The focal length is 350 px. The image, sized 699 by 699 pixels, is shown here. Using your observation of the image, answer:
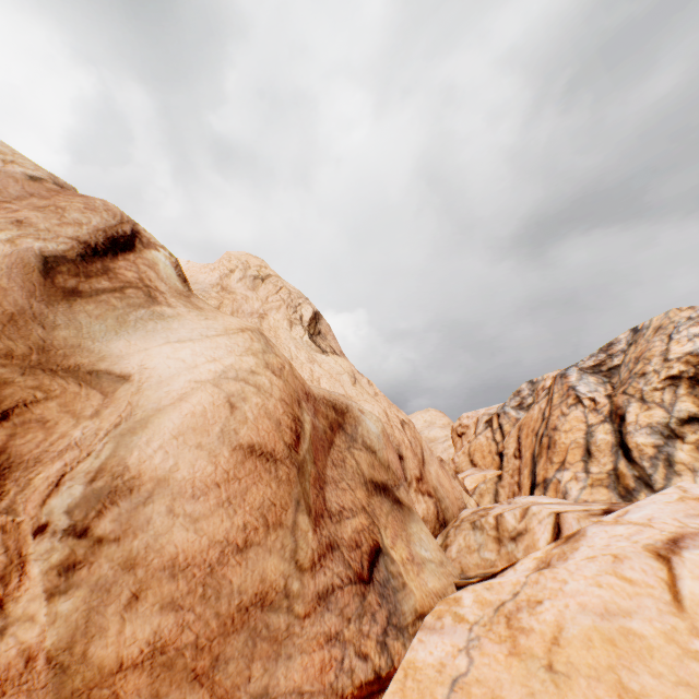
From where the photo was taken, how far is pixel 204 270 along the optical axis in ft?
55.6

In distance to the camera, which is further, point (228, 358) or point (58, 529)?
point (228, 358)

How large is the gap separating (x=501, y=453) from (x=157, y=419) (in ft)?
95.5

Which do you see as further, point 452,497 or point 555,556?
point 452,497

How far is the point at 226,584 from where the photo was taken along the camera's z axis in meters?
4.49

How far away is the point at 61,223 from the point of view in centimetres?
675

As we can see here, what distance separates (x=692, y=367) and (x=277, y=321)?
18133 millimetres

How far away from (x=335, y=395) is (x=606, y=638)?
20.8 ft

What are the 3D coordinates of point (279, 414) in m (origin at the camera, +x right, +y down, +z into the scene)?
(-1.21, 1.12, 6.02)

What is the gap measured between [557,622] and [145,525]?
569 cm

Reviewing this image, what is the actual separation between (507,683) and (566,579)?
168 cm

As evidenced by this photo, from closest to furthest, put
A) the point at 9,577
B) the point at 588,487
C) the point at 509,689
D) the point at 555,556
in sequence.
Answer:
1. the point at 9,577
2. the point at 509,689
3. the point at 555,556
4. the point at 588,487

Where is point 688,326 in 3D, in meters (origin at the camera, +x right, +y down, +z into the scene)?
(16.10, -1.11, 16.59)

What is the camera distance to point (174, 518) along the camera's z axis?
4453 millimetres

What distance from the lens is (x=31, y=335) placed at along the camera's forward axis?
17.4ft

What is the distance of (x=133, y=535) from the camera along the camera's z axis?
13.9ft

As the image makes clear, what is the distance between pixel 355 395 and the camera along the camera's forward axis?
1397 centimetres

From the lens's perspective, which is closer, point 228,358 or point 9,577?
point 9,577

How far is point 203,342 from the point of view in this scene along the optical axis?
640cm

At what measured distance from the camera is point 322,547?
5320mm

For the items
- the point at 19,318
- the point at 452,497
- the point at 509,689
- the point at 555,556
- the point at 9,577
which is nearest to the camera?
the point at 9,577

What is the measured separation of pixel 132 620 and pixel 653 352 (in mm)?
21965

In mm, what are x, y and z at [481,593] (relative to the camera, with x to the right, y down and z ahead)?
(2309, 4283, 6133)
